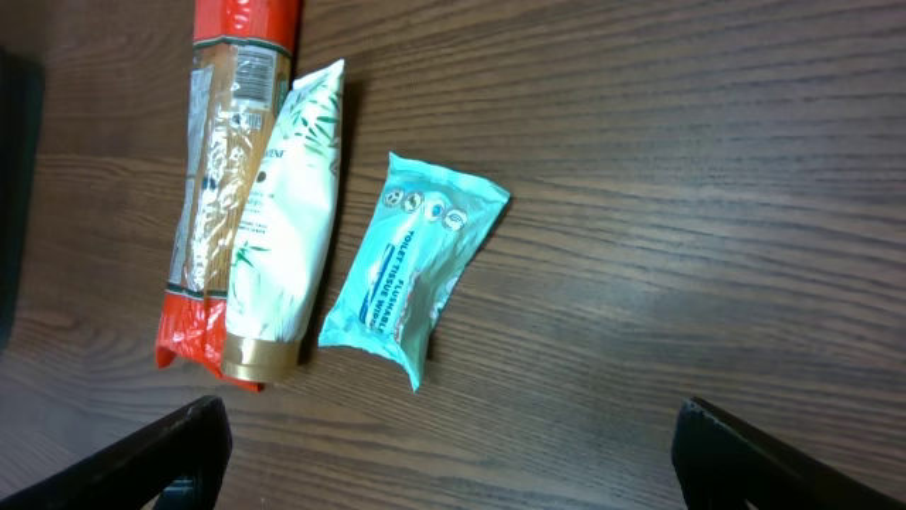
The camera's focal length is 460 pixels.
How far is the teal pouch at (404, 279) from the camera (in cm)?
27.9
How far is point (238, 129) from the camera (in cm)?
32.1
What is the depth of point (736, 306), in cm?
21.8
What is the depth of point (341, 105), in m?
0.300
